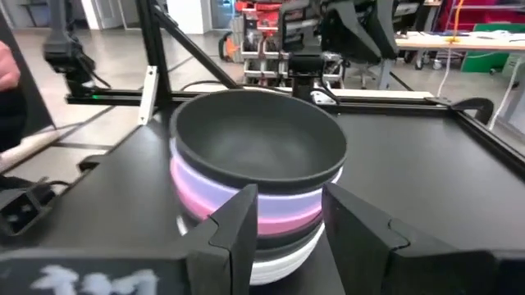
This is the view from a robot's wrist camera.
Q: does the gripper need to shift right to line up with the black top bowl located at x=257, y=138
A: nope
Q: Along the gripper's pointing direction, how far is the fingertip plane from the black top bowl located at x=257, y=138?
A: roughly 17.2 cm
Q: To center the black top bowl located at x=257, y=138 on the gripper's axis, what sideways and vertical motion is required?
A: left 1.7 cm and down 3.2 cm
